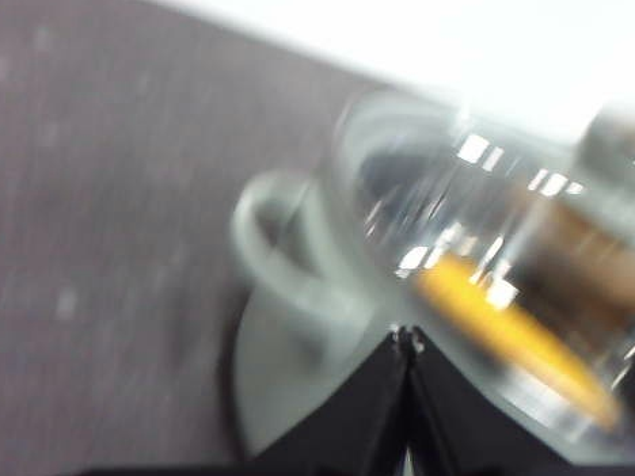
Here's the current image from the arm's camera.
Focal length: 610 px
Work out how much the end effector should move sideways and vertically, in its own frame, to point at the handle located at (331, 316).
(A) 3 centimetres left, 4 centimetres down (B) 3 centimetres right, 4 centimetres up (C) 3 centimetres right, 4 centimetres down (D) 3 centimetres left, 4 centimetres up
A

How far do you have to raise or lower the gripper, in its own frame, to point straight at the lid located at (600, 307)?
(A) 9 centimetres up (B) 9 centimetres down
B

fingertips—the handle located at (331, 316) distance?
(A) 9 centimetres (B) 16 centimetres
A

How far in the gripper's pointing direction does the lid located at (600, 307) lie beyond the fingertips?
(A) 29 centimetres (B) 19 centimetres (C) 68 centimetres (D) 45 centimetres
B

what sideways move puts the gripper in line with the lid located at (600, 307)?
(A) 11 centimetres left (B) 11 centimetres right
B

